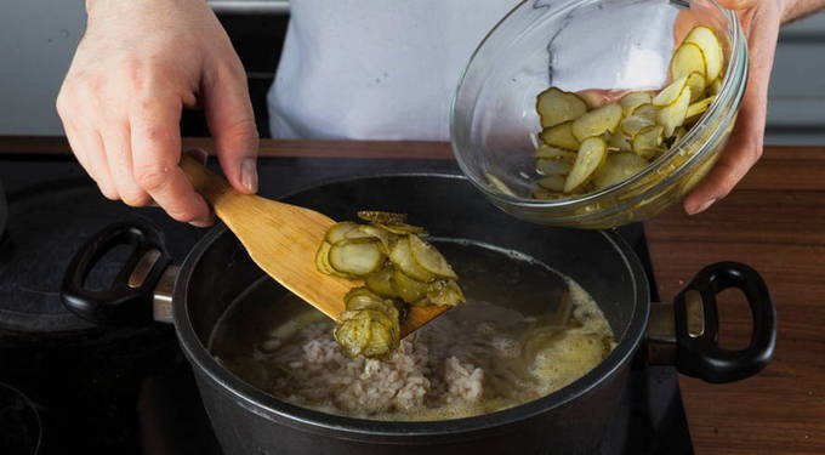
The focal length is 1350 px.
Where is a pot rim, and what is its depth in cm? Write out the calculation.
Position in the image: (398, 427)
Endpoints: (191, 362), (635, 351)
Apparent span = √((635 - 191)² + (362 - 351)²) = 444 px
Physical span ≈ 21.3 cm
Depth = focal length · physical span / apparent span = 1350 · 21.3 / 444 = 64.8 cm
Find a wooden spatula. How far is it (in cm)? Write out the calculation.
Position in the image: (285, 244)
Endpoints: (181, 166), (411, 331)
Apparent span = √((411 - 181)² + (331 - 166)²) = 283 px
Physical span ≈ 16.0 cm
Depth = focal length · physical span / apparent span = 1350 · 16.0 / 283 = 76.3 cm
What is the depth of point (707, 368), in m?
0.702
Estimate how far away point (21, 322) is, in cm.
87.7
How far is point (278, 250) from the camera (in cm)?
75.9
